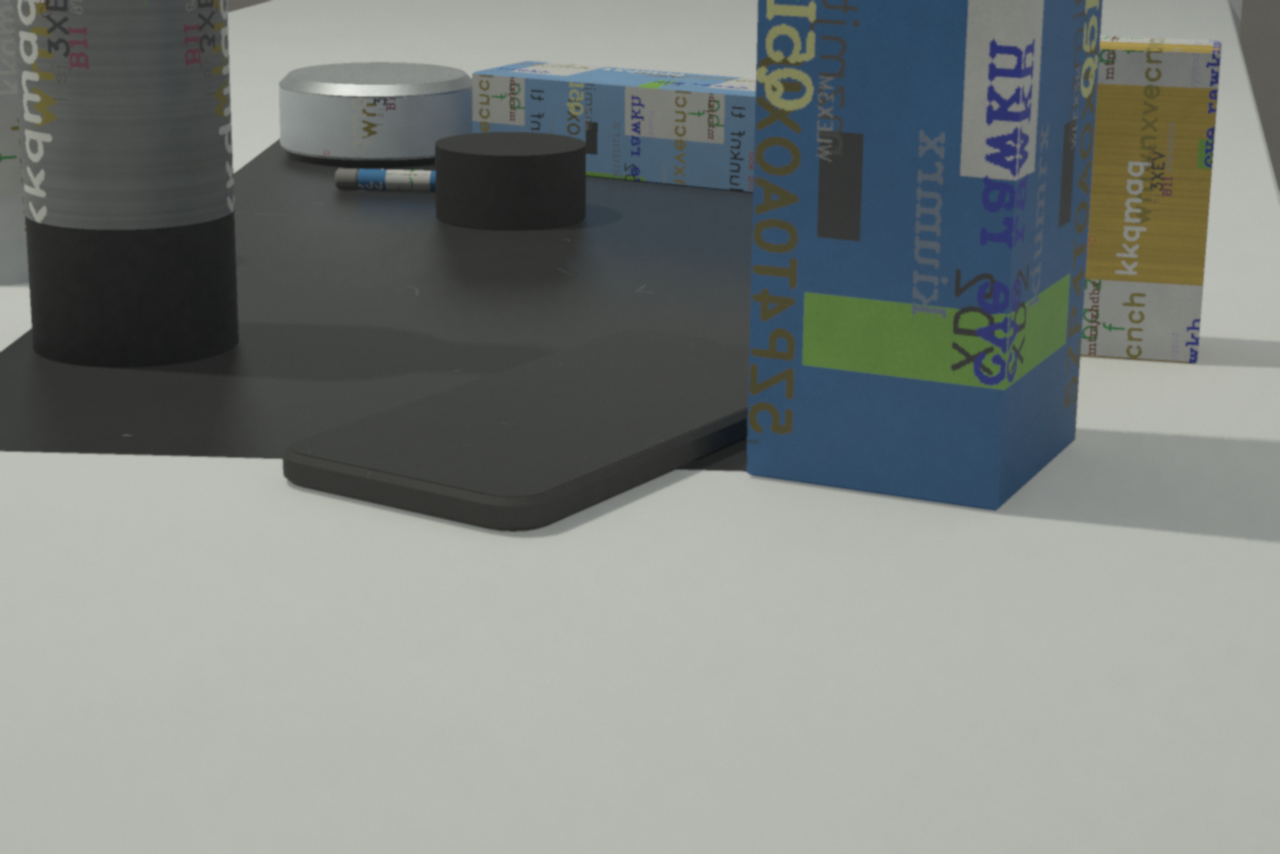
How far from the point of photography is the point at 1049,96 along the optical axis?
0.56 m

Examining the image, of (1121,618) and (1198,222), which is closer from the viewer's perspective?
(1121,618)

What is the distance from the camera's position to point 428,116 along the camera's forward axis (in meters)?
1.01

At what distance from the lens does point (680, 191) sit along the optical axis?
96.7 centimetres

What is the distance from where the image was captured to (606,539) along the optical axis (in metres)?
0.54

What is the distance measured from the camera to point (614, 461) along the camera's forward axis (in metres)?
0.57

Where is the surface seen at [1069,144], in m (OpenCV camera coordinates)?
(0.103, -0.068, 0.577)

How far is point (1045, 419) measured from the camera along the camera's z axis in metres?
0.59

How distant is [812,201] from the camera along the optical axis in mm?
562

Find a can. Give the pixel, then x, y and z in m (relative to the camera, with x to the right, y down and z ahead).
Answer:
(372, 113), at (-0.112, -0.131, 1.003)

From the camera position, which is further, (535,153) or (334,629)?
(535,153)

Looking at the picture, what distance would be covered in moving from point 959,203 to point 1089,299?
0.17 meters

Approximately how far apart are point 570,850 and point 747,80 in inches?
25.41

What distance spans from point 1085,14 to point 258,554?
9.22 inches

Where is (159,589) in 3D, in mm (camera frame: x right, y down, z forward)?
(-101, 34, 505)

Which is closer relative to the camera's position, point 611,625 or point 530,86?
point 611,625

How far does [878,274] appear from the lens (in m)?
0.56

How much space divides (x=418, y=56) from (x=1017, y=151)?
88.8cm
